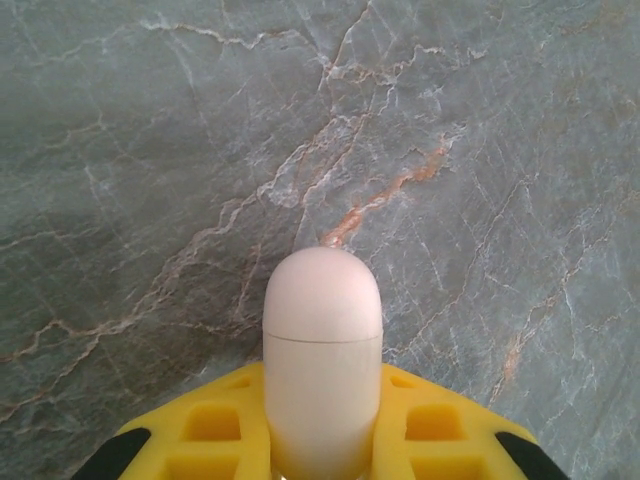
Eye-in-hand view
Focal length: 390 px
The surface at [548, 275] sits 0.202 meters from the camera.
The distance between the lens and the surface at [128, 306] is 0.094 meters.
In this image, the depth of the surface at [146, 249] is roughly 0.097 meters.
The vector from the surface at [146, 249] to the surface at [128, 306] has a length of 0.014 meters.
Going straight from the surface at [248, 46] to the surface at [548, 275] covers 0.182 meters.
Looking at the surface at [614, 461] and the surface at [80, 434], what sits nearer the lens is the surface at [80, 434].
